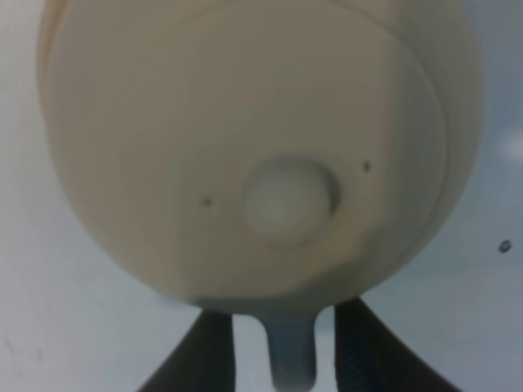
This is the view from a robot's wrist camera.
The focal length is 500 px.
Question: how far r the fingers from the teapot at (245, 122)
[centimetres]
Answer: 5 cm

